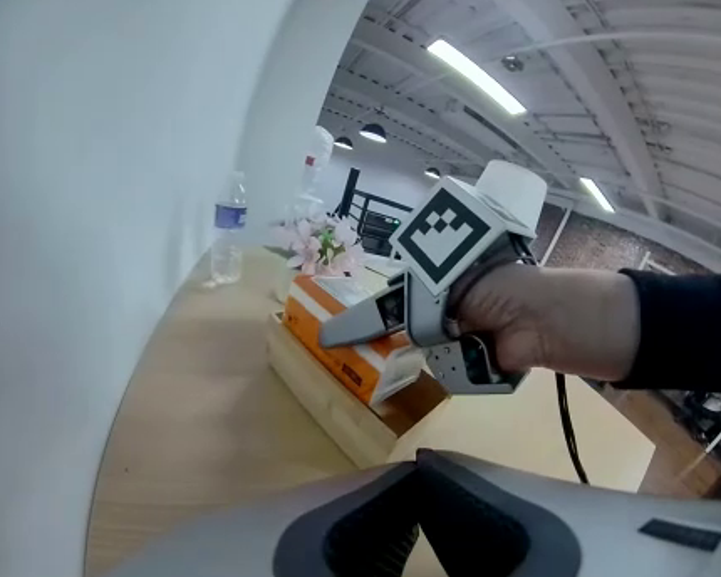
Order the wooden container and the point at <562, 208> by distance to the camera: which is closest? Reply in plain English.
Should be the wooden container.
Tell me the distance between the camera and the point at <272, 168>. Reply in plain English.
Depth: 1.027 metres.
